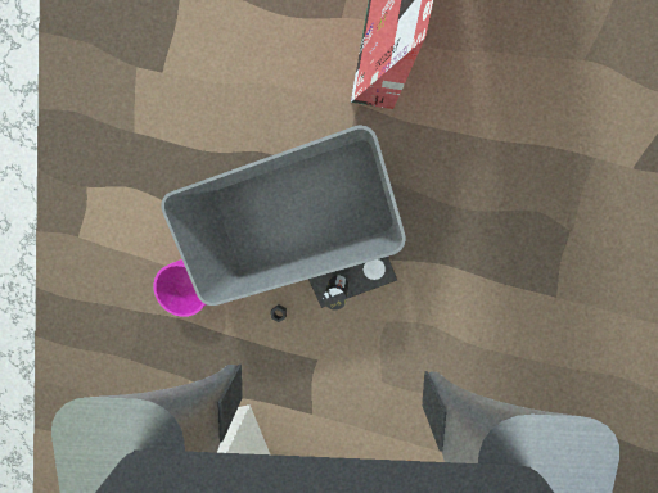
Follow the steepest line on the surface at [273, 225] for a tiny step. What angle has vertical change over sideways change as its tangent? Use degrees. 0°
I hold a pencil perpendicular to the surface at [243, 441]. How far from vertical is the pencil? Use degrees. 90°
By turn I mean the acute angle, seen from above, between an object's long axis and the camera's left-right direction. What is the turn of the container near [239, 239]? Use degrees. 18°
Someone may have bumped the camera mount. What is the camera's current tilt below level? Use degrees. 76°
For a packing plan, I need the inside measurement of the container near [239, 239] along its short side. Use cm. 7.6 centimeters
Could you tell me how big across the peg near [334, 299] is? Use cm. 1.7 centimeters
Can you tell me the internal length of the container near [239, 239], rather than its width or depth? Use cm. 13.9 centimeters
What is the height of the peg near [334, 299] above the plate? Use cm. 3.2 centimeters
